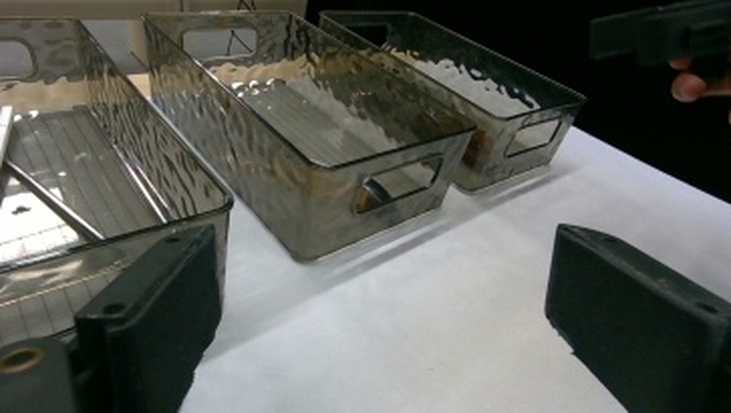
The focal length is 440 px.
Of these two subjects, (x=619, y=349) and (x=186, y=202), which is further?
(x=186, y=202)

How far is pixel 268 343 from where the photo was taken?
0.771 feet

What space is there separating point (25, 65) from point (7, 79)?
18mm

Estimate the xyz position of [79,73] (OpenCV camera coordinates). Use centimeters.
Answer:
(-23.7, -11.0, 35.4)

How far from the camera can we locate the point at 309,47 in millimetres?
458

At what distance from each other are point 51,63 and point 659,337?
1.387ft

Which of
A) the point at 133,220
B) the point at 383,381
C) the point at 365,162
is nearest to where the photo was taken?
the point at 383,381

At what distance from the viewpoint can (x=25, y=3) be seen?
2.168 feet

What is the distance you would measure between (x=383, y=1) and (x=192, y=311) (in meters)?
1.077

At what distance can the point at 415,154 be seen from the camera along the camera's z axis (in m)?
0.290

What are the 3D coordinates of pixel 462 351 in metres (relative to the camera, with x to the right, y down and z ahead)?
(0.057, 0.086, 0.259)

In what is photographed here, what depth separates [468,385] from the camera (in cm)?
24.1

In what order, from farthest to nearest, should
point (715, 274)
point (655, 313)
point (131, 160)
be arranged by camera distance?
1. point (715, 274)
2. point (131, 160)
3. point (655, 313)

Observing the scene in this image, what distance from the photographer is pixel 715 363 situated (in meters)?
0.062

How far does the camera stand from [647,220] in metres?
0.434

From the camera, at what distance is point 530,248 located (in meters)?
0.356

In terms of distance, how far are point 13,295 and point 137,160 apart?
0.546ft

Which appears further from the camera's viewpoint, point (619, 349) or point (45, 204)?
point (45, 204)

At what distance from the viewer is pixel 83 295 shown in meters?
0.229

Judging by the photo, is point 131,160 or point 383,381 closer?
point 383,381

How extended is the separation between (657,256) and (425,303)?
0.240 metres

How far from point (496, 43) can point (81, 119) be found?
78.0 cm

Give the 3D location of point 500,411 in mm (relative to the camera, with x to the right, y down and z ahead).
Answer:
(72, 110, 232)
